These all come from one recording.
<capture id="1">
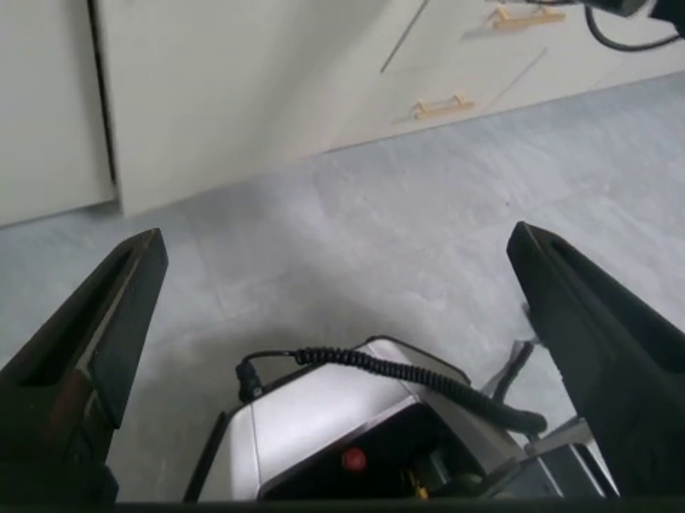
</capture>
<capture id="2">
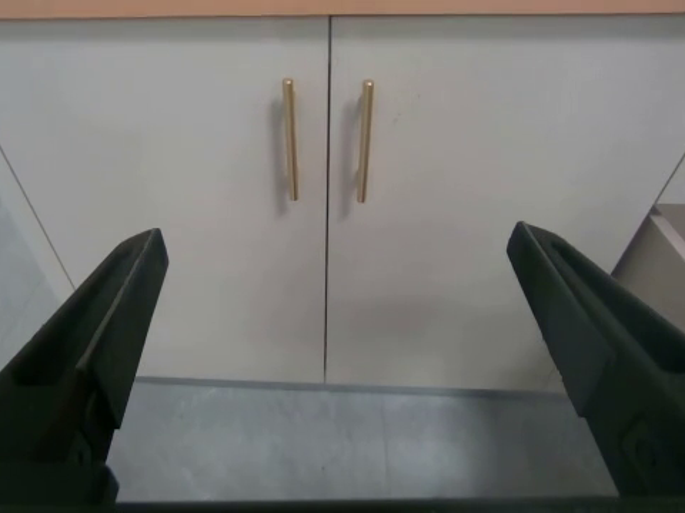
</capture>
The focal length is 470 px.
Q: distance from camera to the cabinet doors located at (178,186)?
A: ~54.9 cm
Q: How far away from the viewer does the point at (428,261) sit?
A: ~64.5 cm
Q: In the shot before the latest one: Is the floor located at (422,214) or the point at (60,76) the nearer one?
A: The point at (60,76)
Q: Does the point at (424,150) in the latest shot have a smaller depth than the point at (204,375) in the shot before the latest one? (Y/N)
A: Y
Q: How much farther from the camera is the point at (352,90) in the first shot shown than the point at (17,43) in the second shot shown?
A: 28.3 cm
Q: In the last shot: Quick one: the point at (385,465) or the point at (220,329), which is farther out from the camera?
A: The point at (385,465)
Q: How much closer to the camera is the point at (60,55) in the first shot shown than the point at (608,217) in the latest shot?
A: 19.9 cm
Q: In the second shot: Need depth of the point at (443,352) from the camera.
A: ~79.4 cm
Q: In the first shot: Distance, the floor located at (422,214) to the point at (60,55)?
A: ~78.0 cm
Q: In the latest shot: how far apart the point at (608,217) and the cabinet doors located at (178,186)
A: ~53.3 cm
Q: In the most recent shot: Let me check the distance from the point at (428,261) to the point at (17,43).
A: ~53.5 cm
